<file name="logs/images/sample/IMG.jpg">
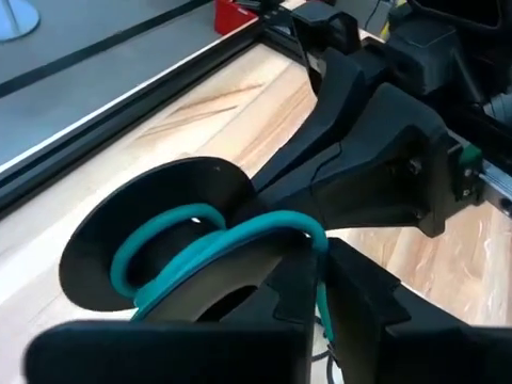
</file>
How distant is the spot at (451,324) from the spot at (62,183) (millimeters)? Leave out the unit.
311
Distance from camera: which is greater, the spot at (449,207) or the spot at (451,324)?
spot at (449,207)
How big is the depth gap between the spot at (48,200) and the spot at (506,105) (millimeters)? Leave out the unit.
178
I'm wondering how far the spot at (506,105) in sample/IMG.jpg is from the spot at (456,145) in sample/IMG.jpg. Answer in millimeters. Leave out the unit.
30
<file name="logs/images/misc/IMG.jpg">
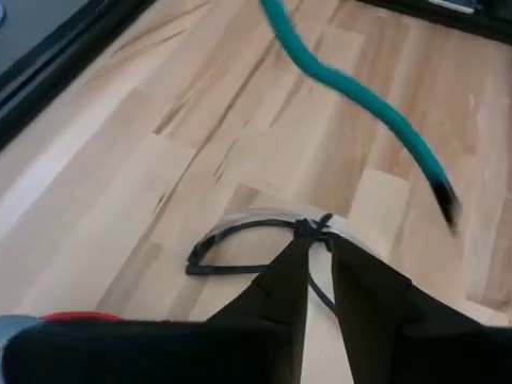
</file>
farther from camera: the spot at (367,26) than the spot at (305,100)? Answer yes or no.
yes
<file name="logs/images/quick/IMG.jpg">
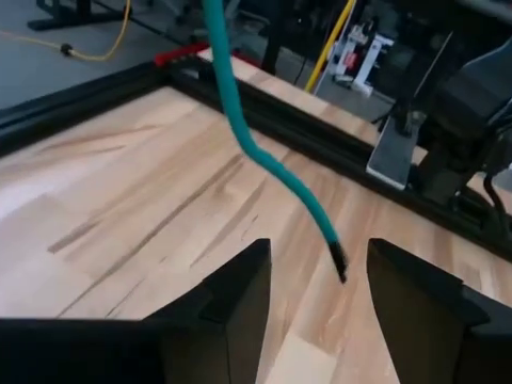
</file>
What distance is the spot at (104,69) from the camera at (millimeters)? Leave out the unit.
2091
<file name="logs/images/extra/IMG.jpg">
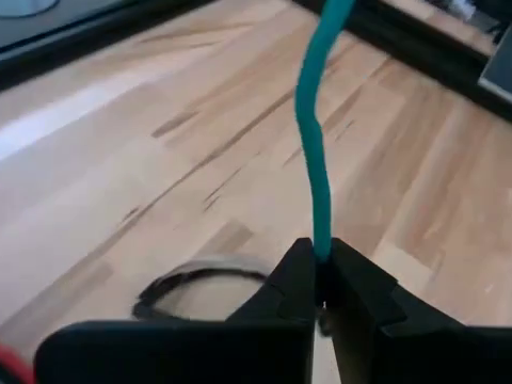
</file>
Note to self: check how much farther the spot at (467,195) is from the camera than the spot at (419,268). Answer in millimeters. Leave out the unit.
46
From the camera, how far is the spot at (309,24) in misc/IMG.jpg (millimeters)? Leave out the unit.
373
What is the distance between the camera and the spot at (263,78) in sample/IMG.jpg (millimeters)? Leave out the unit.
438
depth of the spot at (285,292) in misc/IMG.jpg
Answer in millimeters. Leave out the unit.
68
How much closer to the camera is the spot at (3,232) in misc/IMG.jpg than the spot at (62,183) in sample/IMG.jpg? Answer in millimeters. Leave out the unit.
45
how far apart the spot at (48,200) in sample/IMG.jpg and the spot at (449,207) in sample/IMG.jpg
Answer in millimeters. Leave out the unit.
289
